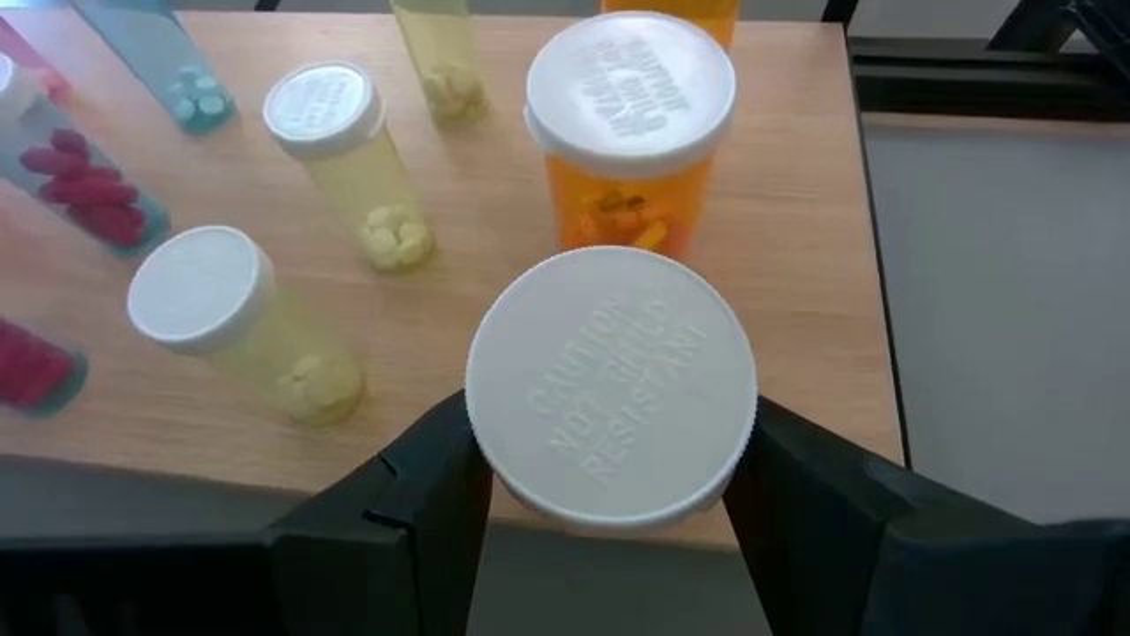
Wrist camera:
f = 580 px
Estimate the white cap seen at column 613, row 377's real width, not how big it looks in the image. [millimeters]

44 mm

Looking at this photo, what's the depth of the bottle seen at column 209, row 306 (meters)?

0.106 m

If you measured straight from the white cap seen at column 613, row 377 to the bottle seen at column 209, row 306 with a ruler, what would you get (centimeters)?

7.6 cm

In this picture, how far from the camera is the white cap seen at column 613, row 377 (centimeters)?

8.8 cm

